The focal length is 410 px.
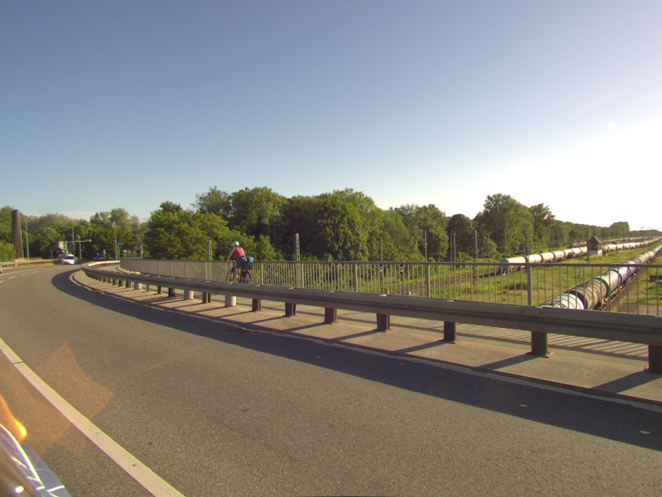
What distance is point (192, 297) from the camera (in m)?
13.3

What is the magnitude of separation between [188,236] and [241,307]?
232 feet

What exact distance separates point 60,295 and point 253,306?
40.8ft

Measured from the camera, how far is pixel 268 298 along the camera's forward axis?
915cm

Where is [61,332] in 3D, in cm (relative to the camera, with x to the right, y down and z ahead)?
(-548, 165, 865)

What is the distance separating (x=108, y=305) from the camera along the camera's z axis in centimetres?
1374

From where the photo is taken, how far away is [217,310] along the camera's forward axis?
10.9m

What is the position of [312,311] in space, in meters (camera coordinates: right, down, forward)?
(-0.44, 1.42, 9.67)

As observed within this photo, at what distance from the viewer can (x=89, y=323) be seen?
9776mm

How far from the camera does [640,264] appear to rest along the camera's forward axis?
6748 mm

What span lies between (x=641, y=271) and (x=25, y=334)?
11.6 m

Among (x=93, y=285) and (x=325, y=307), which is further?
(x=93, y=285)

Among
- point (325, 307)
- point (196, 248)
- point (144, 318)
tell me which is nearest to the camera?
point (325, 307)

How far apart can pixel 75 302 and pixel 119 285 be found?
674cm

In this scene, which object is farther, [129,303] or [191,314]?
[129,303]

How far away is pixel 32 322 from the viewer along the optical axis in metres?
10.1

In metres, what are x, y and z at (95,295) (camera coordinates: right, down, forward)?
(-9.55, 1.86, 17.20)

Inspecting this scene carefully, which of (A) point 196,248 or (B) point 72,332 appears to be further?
(A) point 196,248

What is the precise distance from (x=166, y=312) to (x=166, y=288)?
1.79 metres

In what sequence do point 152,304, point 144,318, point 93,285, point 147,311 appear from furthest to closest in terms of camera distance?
point 93,285 → point 152,304 → point 147,311 → point 144,318

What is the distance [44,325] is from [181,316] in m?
2.83

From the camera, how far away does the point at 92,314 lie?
446 inches

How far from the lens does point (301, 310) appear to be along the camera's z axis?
9.94 m
